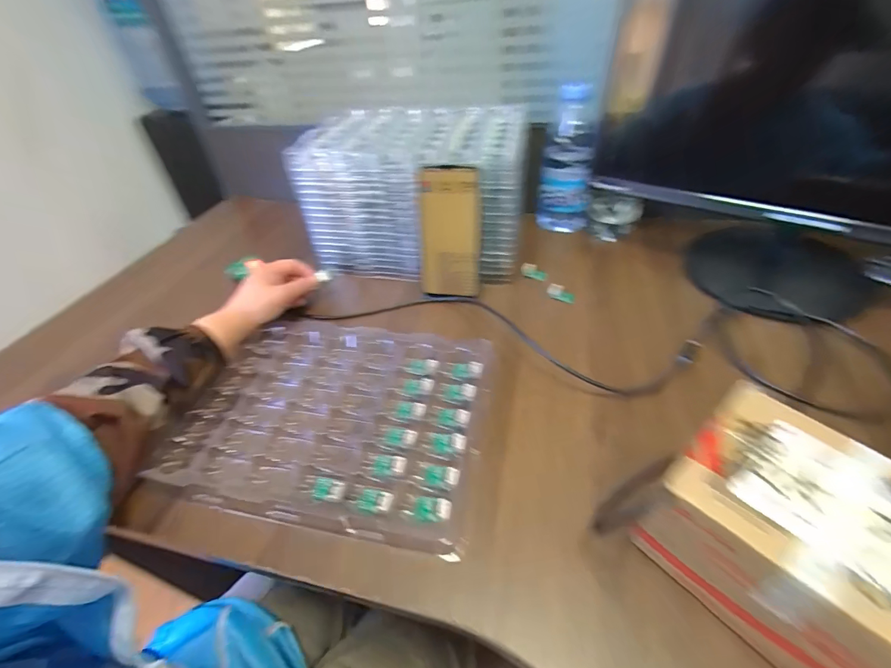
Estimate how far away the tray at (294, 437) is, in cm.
37.3
